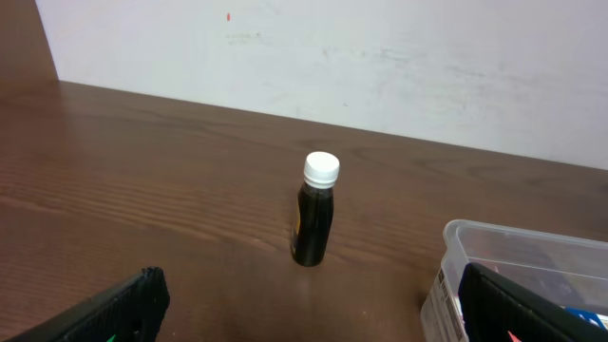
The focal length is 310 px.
Input: Does the container at (x=556, y=264) need to move down or up in the image so that it reaches the dark bottle?
1) down
2) up
Output: 2)
Input: jaws left of the container at (x=556, y=264)?
1) Yes
2) No
Output: 1)
Input: Horizontal direction for moving the container at (x=556, y=264) to the dark bottle? (left/right)
1) right
2) left
Output: 2)
Input: Would 7.4cm of travel straight ahead put the fingertips further forward than the dark bottle?
1) Yes
2) No
Output: 2)
